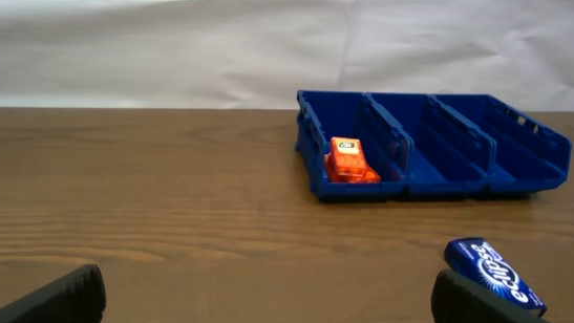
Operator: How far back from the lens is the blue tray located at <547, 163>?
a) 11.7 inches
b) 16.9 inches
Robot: b) 16.9 inches
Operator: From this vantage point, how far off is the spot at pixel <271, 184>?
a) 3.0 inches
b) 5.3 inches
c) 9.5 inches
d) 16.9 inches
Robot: d) 16.9 inches
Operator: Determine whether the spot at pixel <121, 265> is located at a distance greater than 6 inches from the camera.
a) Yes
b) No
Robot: a) Yes
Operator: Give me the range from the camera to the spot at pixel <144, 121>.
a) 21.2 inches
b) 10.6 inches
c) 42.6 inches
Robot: a) 21.2 inches
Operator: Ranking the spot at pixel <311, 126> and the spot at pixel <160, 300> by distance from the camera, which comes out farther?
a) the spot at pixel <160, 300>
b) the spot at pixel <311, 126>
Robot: b) the spot at pixel <311, 126>
